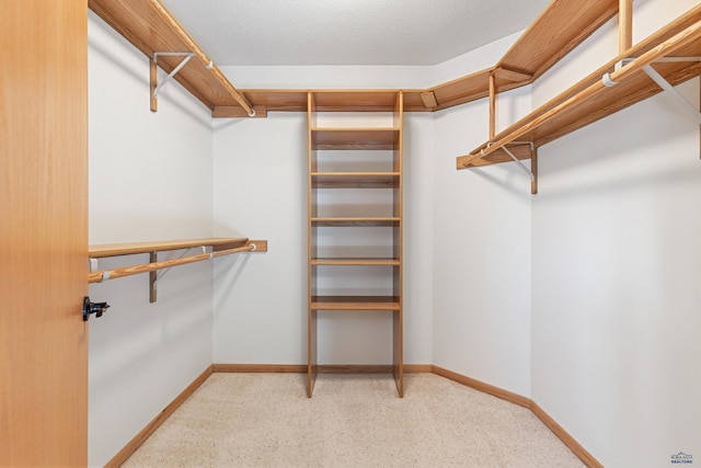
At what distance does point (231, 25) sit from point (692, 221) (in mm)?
2523

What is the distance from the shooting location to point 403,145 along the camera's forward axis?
2664mm

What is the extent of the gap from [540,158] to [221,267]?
2380 millimetres

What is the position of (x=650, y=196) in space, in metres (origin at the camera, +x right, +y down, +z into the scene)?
(1.18, -0.15, 1.32)

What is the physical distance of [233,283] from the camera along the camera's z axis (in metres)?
2.69

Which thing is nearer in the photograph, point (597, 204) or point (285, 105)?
point (597, 204)

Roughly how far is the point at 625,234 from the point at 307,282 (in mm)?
1995

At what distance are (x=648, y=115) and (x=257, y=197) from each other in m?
2.36

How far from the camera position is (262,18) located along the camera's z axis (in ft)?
6.77

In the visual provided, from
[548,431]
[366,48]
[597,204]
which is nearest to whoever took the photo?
[597,204]

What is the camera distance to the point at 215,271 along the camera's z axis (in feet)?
8.78

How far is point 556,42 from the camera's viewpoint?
1745 mm

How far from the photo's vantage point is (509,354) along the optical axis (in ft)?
7.35

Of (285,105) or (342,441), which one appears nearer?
(342,441)

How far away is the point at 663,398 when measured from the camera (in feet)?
4.17

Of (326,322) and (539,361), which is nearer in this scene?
(539,361)

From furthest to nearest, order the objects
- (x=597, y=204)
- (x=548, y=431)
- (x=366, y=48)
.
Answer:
1. (x=366, y=48)
2. (x=548, y=431)
3. (x=597, y=204)

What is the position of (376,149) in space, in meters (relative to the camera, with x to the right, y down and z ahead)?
(0.20, -0.67, 2.68)

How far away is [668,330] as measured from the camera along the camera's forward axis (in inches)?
49.4

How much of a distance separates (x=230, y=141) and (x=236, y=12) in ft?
3.05

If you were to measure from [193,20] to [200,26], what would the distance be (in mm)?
64

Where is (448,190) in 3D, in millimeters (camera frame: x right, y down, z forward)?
(745, -333, 2564)

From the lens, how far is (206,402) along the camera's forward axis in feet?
7.23
